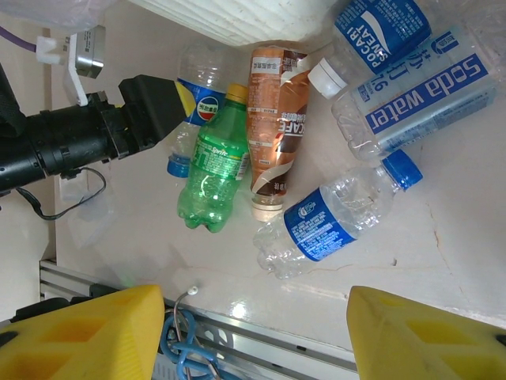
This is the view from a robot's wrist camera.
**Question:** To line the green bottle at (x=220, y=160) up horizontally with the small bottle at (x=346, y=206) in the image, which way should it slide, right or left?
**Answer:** right

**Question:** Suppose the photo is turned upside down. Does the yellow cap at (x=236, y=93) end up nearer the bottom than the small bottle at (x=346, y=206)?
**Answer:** yes

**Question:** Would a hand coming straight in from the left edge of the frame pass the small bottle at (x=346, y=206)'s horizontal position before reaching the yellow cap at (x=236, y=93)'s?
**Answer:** no

